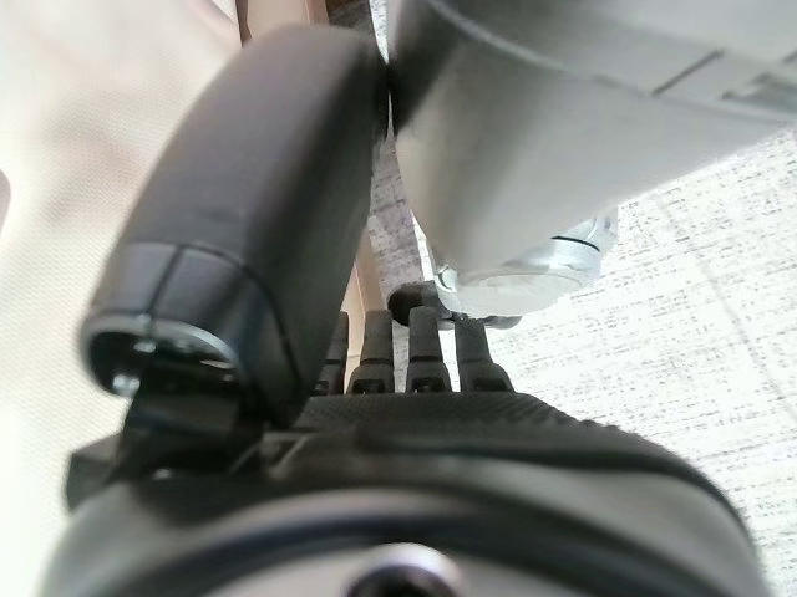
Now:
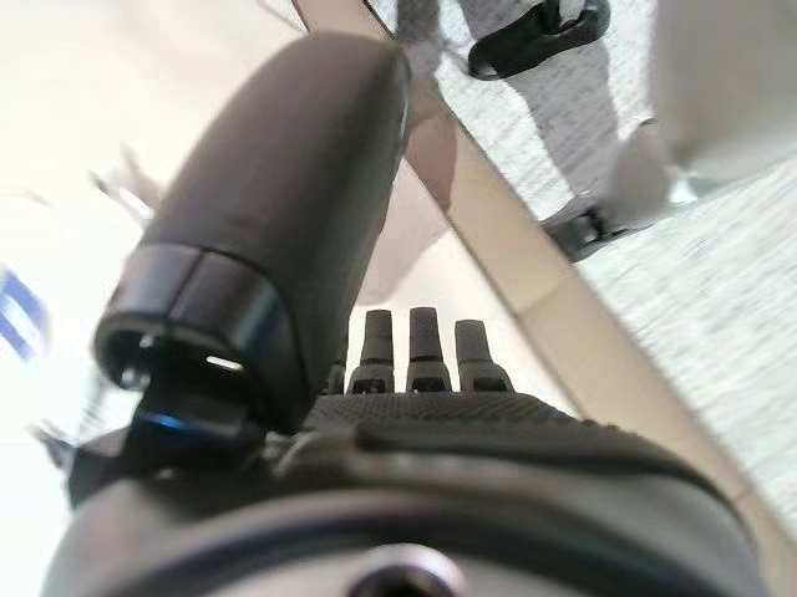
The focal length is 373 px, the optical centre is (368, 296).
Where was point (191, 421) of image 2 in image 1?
on the gripper
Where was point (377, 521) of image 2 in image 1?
on the gripper
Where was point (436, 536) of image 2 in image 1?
on the gripper
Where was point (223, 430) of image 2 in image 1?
on the gripper
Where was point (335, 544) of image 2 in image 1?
on the gripper
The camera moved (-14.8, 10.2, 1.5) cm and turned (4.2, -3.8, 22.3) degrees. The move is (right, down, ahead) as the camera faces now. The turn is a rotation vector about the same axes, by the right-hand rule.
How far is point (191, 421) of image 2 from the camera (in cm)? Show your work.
Same point in image 1: it moves with the camera, so can't triangulate
Depth by eye ≈ 4.5 cm
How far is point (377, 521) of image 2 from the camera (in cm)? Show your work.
Same point in image 1: it moves with the camera, so can't triangulate
Depth by eye ≈ 4.3 cm
